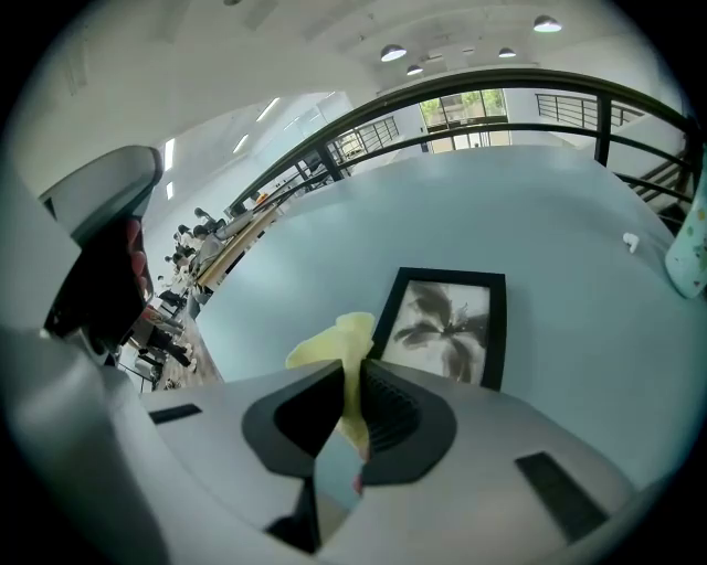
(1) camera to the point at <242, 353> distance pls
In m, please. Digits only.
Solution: 0.23
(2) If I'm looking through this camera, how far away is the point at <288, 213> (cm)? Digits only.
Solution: 73
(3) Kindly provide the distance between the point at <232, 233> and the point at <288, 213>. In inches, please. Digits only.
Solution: 32
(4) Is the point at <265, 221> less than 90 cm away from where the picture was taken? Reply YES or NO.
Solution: NO
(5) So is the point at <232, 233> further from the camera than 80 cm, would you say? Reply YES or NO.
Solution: YES
